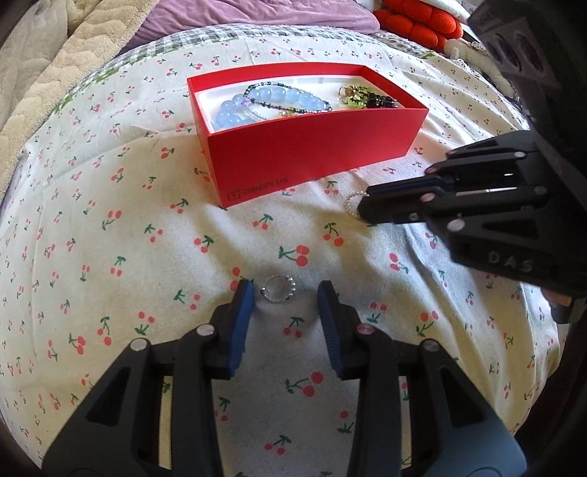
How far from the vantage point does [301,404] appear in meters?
0.083

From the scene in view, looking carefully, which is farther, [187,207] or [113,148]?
[113,148]

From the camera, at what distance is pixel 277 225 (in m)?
0.135

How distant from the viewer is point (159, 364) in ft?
0.201

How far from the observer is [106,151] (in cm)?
15.8

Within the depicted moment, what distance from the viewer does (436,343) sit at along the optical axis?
0.062 m

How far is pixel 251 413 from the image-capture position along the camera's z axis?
79mm

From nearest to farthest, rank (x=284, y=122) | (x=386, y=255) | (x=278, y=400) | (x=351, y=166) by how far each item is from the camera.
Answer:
(x=278, y=400)
(x=284, y=122)
(x=386, y=255)
(x=351, y=166)

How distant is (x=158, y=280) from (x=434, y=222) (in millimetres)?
141

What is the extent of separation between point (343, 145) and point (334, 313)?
0.103 meters

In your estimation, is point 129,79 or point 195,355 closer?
point 195,355

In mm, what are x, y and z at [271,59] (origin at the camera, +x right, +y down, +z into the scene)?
(-19, -259, 267)

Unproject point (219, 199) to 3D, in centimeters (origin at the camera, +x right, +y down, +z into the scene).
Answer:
(-4.1, -2.0, 13.9)

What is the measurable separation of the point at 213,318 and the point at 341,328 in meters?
0.052

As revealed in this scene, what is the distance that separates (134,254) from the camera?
4.42 inches

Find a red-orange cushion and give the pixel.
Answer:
(415,18)

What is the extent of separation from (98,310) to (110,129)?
0.575 feet

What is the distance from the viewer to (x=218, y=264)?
0.379ft
